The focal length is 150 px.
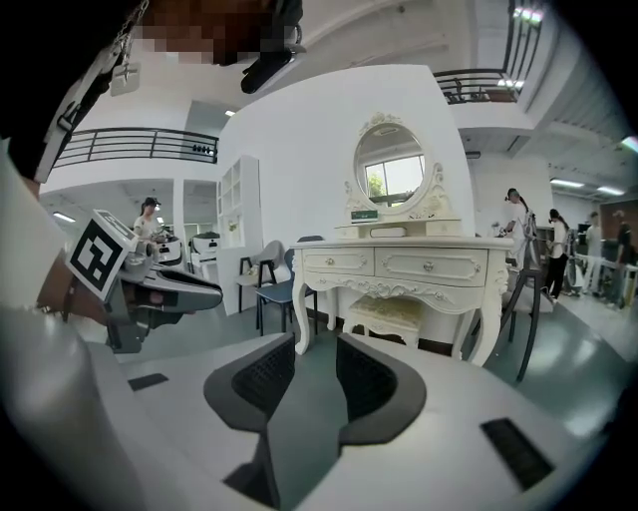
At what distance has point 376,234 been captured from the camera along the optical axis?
628 millimetres

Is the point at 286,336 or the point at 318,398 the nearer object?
the point at 286,336

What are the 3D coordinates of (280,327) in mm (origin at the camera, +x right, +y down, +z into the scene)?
(-321, 588, 1196)

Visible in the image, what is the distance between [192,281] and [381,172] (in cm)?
96.7

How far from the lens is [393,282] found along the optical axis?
489 millimetres

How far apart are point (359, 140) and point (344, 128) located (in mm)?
176

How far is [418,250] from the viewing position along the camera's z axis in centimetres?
41.5

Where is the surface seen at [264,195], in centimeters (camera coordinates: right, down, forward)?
(-55.1, -65.1, 143.1)

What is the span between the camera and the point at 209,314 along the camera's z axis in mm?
1425

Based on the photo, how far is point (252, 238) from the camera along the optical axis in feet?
4.918

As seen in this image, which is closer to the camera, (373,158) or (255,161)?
(373,158)

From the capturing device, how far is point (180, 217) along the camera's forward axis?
6.979ft

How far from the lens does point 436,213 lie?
60.2 cm

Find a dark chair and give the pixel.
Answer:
(521,299)

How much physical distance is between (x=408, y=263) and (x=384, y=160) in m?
0.661

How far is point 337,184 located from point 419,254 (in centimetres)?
70.9

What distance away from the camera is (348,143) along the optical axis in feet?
2.669

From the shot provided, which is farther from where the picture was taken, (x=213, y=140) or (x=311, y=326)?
(x=213, y=140)
